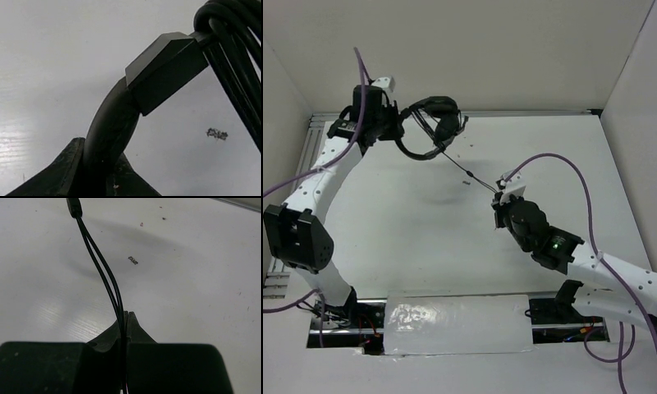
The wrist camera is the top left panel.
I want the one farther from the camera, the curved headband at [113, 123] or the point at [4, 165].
point at [4, 165]

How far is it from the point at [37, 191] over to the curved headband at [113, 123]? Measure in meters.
0.03

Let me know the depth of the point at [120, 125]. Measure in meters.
0.11

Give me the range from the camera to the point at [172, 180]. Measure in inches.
16

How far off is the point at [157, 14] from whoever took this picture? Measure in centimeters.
42

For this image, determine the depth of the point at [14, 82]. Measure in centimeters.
37

